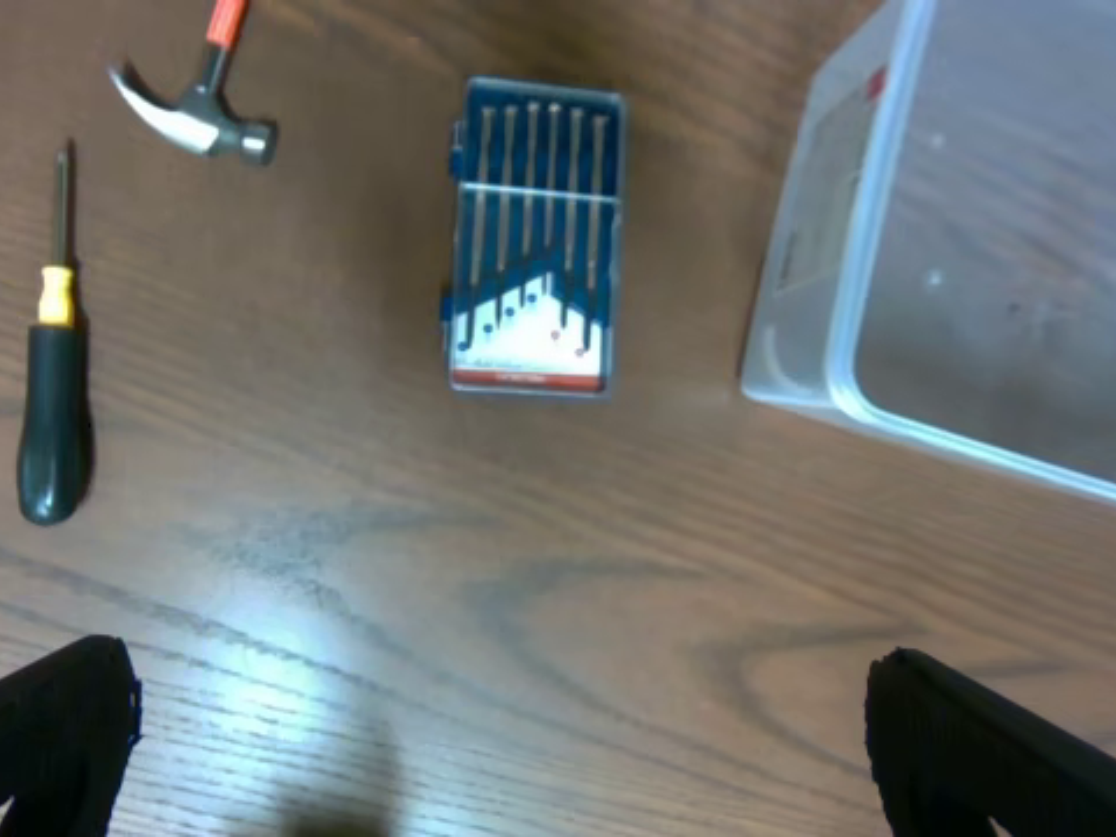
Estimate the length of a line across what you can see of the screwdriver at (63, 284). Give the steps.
Physical span ~ 15.1 cm
Opposite edges: (48, 524), (73, 146)
Span in pixels = sqrt((73 - 48)**2 + (524 - 146)**2) = 379 px
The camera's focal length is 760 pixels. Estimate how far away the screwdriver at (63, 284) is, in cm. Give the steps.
Depth = focal length * physical span / span in pixels = 760 * 15.1 / 379 = 30.3 cm
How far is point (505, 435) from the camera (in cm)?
32.9
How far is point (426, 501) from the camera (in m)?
0.323
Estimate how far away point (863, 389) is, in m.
0.354
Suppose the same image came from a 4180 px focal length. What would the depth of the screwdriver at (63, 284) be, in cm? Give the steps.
Depth = focal length * physical span / span in pixels = 4180 * 15.1 / 379 = 166.5 cm
